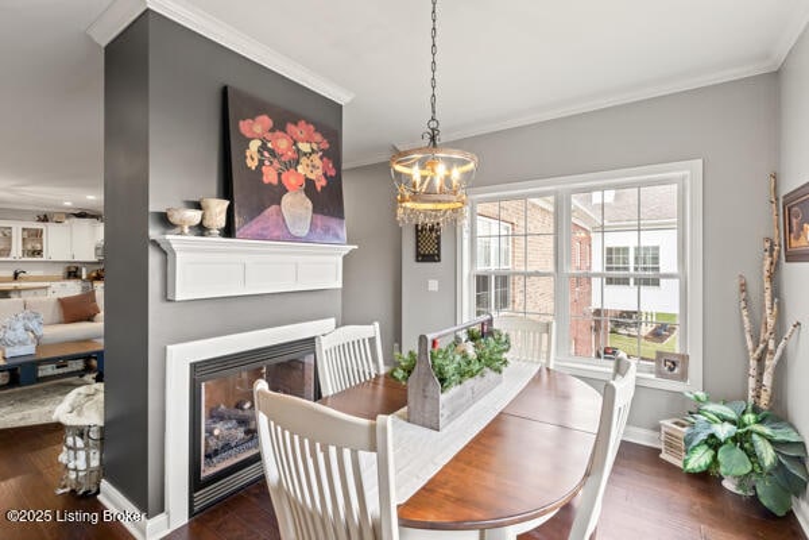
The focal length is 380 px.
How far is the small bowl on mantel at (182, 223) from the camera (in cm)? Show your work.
Opposite edges: (166, 214), (202, 214)
Real span ≈ 18.3 cm
Apparent span = 202 - 166 = 36 px
Depth = focal length × real span / apparent span = 380 × 18.3 / 36 = 193.2 cm
